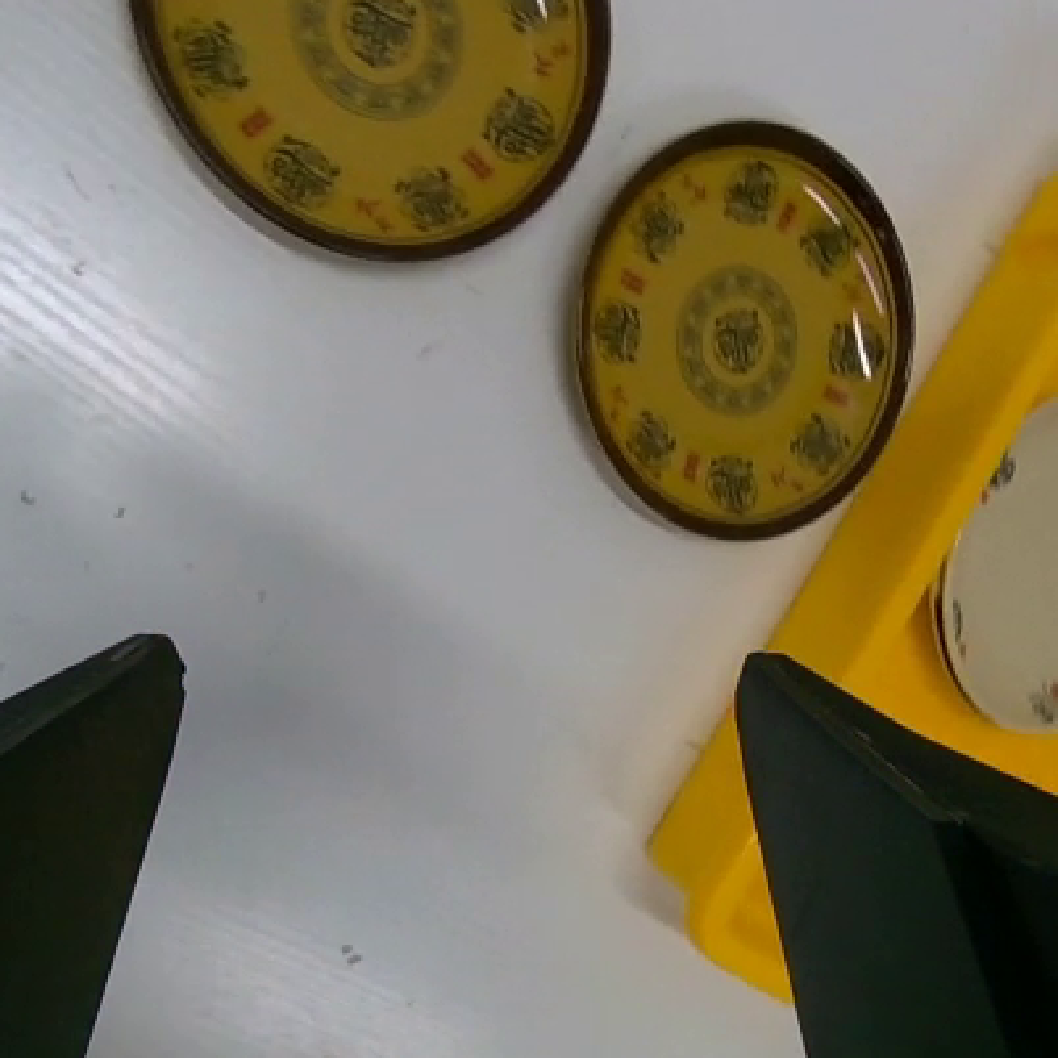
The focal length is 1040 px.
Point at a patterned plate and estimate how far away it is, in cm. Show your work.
Pixel: (385, 77)
Opposite edges: (156, 84), (604, 84)
Size in the image = 604 - 156 = 448 px
Physical size: about 14.2 cm
Distance = focal length * physical size / size in the image = 1040 * 14.2 / 448 = 33.0 cm
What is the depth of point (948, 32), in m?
0.412
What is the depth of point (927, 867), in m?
0.084
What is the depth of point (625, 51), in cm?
35.6
